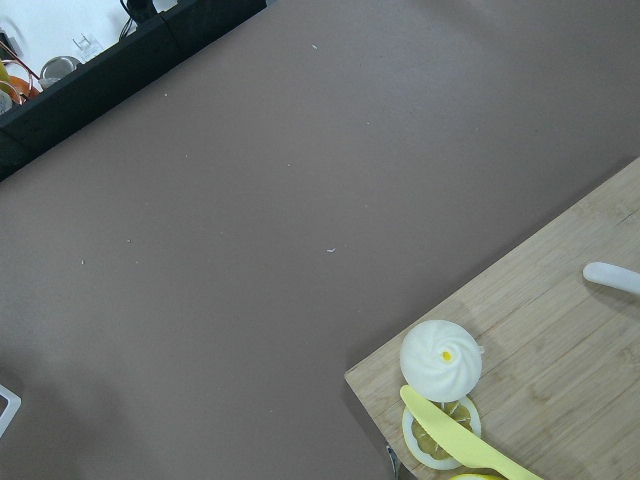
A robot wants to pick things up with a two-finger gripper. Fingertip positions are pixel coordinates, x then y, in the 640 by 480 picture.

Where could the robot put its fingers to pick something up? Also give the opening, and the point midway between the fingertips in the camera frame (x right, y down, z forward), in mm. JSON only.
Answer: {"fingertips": [[417, 310], [458, 414]], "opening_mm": 81, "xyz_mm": [89, 90, 354]}

